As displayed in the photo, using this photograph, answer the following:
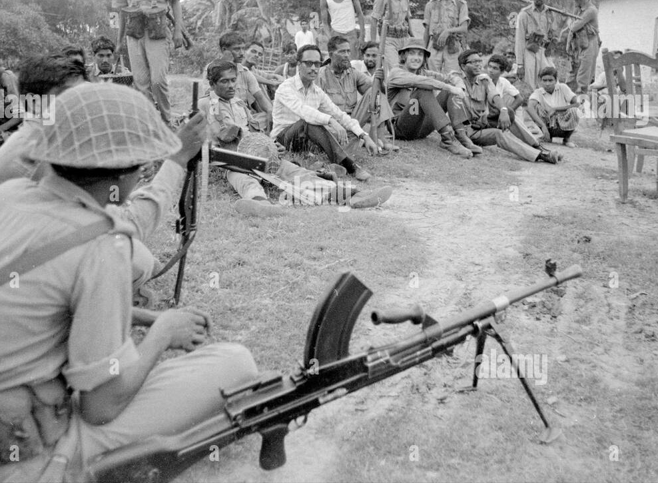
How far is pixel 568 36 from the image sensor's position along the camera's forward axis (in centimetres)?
1206

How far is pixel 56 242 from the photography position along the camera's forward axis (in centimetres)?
178

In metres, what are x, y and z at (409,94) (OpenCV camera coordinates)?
(1.14, -2.09, 9.03)

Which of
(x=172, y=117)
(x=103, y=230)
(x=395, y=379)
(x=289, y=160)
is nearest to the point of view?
(x=103, y=230)

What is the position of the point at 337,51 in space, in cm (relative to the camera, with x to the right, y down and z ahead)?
(12, -255, 847)

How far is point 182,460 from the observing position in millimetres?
2081

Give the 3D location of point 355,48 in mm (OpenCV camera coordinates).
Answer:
(505, -3722, 12141)

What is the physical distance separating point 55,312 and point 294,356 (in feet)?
5.94

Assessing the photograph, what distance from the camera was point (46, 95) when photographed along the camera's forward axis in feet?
11.1

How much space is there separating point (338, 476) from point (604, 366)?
1.83 m

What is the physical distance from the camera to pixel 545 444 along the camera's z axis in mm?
2920

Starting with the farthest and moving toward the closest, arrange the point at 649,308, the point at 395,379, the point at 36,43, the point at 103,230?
the point at 36,43, the point at 649,308, the point at 395,379, the point at 103,230

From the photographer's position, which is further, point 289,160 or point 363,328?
point 289,160

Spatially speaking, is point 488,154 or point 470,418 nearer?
point 470,418

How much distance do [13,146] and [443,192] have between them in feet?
16.5

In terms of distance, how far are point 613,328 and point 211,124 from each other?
4.40 meters

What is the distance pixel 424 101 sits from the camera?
353 inches

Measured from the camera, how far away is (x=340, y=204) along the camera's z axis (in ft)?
21.0

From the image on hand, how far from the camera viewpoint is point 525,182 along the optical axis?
25.1 feet

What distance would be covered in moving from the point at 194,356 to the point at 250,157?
1.83 metres

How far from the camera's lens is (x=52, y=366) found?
1.92m

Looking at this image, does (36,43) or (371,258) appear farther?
(36,43)

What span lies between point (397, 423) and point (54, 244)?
6.08 ft
